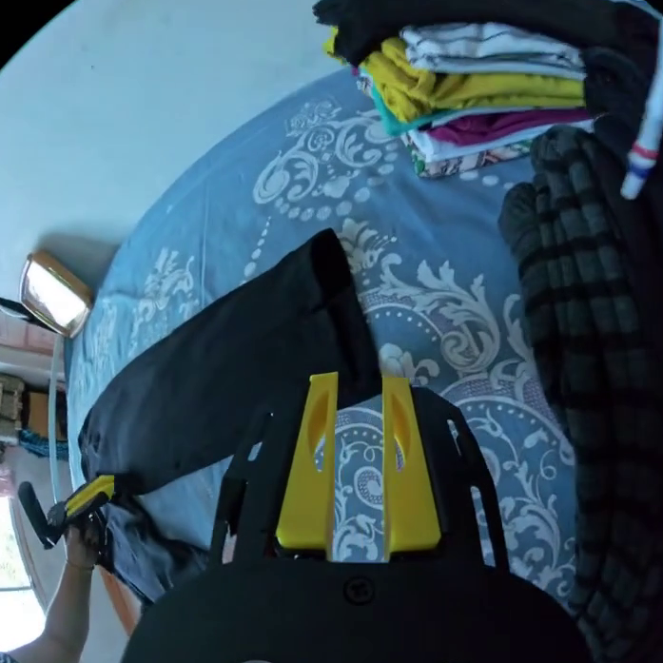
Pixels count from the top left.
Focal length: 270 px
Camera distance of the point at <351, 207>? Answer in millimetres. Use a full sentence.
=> The point at <351, 207> is at a depth of 268 mm.
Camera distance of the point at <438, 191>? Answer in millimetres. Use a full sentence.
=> The point at <438, 191> is at a depth of 225 mm.
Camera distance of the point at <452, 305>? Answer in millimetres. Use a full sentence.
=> The point at <452, 305> is at a depth of 186 mm.
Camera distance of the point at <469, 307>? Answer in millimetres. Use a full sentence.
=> The point at <469, 307> is at a depth of 180 mm.
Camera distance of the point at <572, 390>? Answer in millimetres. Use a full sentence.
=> The point at <572, 390> is at a depth of 98 mm.
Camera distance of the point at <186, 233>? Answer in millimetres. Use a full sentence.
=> The point at <186, 233> is at a depth of 453 mm.
